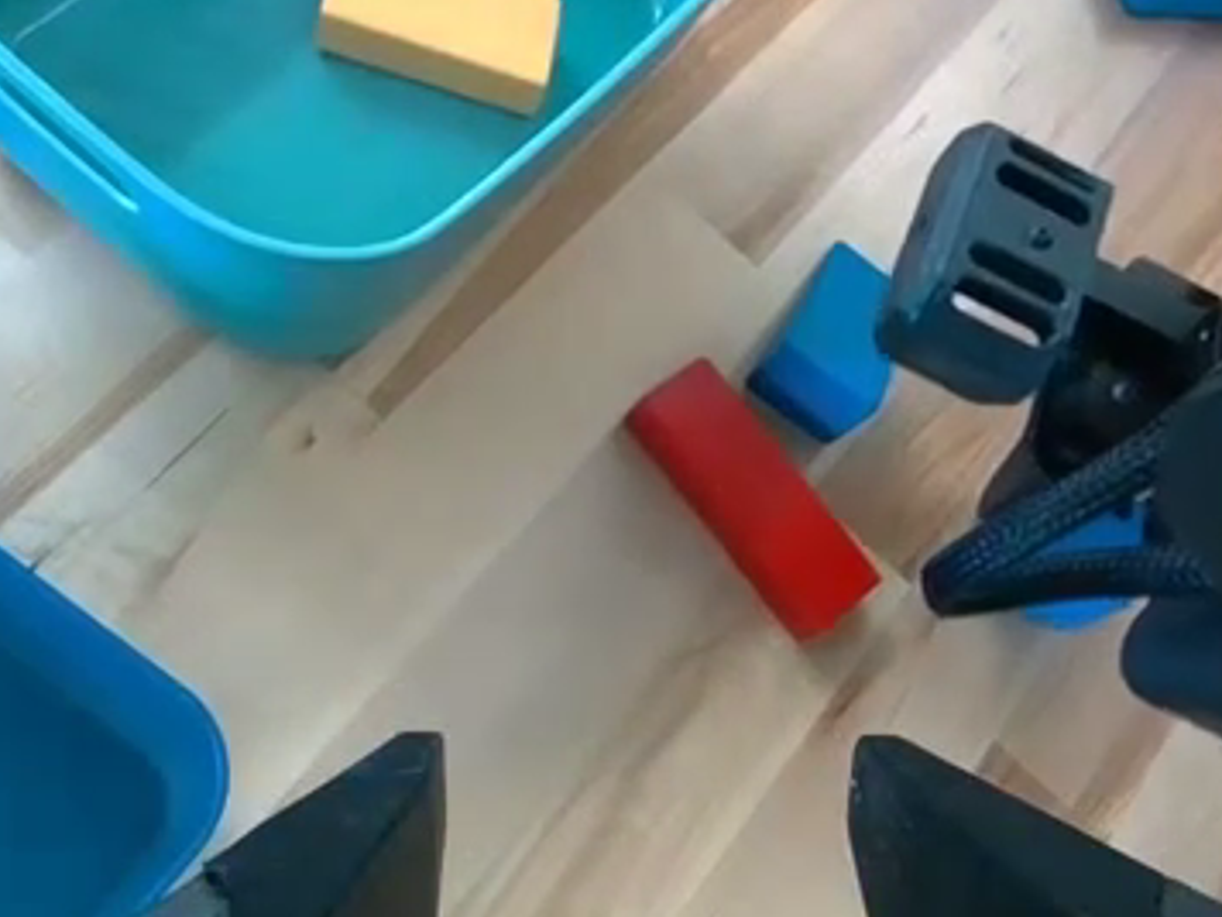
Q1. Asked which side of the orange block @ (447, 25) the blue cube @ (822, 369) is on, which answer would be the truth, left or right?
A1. right

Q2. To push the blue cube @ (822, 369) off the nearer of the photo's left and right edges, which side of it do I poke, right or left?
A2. left

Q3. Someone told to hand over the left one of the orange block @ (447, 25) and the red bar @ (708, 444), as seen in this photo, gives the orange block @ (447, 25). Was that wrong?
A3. no

